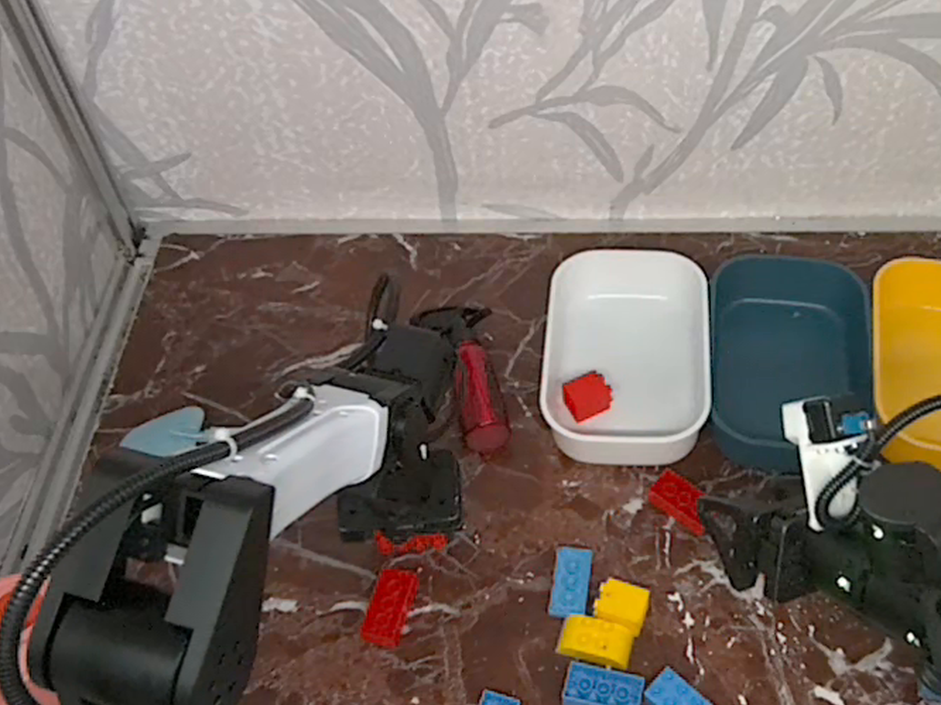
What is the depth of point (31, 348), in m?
1.080
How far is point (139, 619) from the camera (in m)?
0.511
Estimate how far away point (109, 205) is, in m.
1.216
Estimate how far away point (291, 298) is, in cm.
116.9
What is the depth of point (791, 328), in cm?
113.6
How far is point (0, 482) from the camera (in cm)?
102.6
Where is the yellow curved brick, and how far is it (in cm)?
(606, 642), 89.5 cm
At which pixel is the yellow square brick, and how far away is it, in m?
(616, 598), 0.907 m
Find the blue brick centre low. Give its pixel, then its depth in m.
(609, 691), 0.863 m
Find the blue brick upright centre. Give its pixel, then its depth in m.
(574, 568), 0.956 m
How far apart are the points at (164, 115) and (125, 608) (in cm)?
76.3
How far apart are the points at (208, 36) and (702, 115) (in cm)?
53.1
